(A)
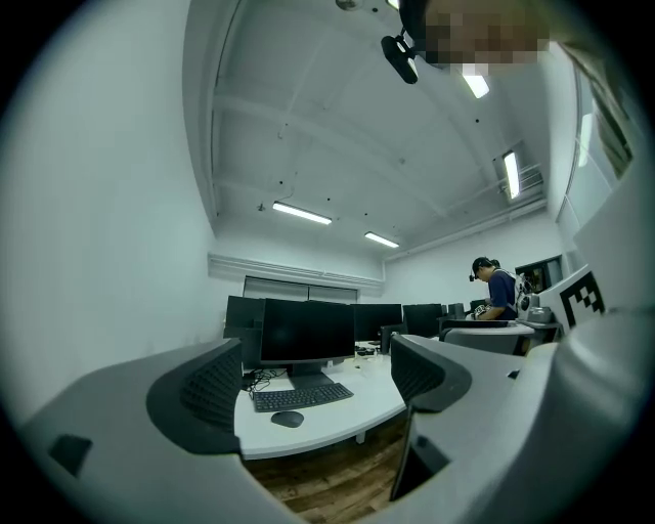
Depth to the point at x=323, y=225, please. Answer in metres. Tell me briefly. About 4.18 m.
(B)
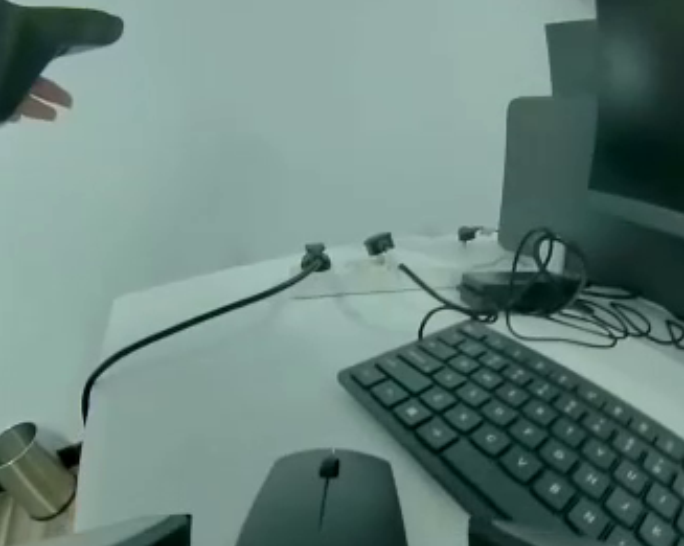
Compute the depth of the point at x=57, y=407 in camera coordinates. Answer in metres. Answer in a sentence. It's 0.81 m away.
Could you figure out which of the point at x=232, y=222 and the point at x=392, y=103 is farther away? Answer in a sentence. The point at x=392, y=103 is deeper.
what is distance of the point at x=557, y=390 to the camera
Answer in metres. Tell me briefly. About 0.16 m from the camera.
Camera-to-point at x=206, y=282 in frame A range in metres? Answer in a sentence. The camera is 3.05 m from the point at x=206, y=282 in frame A.
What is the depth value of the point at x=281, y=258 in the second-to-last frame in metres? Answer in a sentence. It's about 3.91 m away.
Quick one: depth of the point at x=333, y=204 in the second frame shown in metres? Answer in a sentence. That's 1.29 m.
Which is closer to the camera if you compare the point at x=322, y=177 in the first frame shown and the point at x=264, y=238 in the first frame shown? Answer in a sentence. The nearer one is the point at x=322, y=177 in the first frame shown.
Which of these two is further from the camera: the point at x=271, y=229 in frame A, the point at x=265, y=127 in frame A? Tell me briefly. The point at x=271, y=229 in frame A.
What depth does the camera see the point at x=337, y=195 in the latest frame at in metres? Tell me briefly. Close to 1.29 m.
